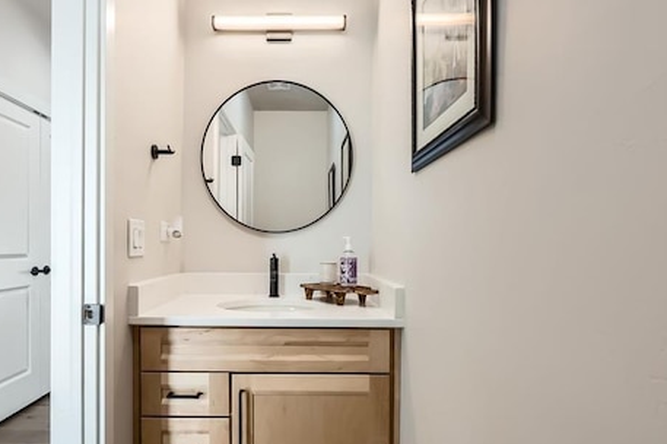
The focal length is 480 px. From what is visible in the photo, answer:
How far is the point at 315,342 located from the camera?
5.09 feet

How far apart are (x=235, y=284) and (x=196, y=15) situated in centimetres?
125

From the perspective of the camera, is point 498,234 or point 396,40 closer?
point 498,234

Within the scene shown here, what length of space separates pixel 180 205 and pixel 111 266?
0.92 metres

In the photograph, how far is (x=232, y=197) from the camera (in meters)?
2.23

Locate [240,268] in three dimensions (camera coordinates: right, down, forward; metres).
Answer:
(-0.44, 0.22, 2.22)

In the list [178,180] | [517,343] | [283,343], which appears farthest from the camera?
[178,180]

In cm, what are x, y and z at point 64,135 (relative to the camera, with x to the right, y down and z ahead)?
(-71, -23, 122)

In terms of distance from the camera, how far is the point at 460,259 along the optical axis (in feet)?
3.38

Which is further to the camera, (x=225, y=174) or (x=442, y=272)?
(x=225, y=174)

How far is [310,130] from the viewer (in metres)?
2.27

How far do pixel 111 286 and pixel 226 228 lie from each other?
0.98 meters

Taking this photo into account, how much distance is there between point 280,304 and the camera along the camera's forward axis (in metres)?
2.02

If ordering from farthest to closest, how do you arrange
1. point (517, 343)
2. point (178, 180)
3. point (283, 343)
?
point (178, 180) > point (283, 343) > point (517, 343)

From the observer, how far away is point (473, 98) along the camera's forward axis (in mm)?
946

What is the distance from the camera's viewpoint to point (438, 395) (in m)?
1.17

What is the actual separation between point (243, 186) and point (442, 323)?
53.0 inches

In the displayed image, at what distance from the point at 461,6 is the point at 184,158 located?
1.53 metres

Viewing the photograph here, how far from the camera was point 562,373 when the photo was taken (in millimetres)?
655

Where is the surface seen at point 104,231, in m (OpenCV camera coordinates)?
(-0.61, 0.02, 1.23)

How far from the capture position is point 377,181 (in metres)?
2.10

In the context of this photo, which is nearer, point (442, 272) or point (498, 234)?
point (498, 234)

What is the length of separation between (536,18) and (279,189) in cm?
161
